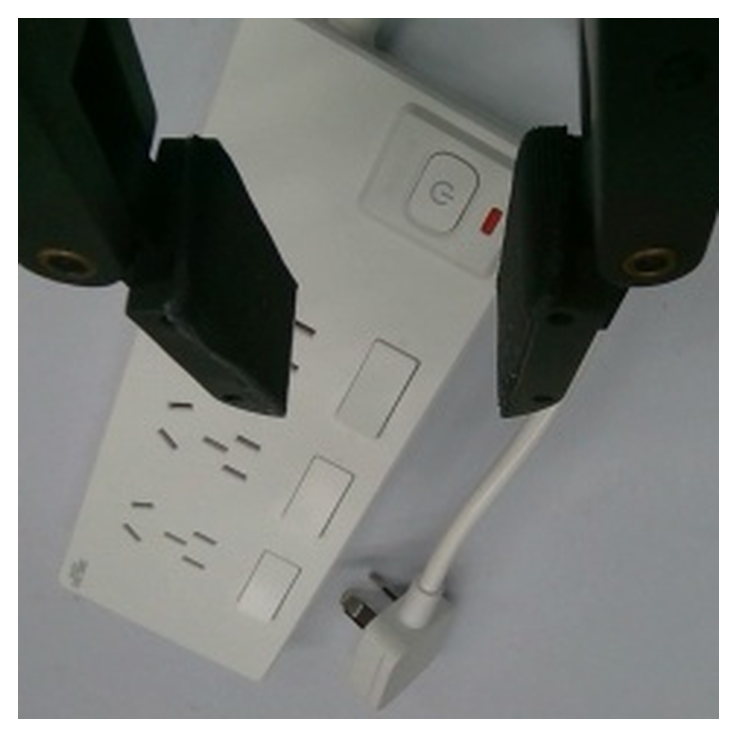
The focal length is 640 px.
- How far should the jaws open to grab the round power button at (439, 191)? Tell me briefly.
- Looks like 0.013 meters.
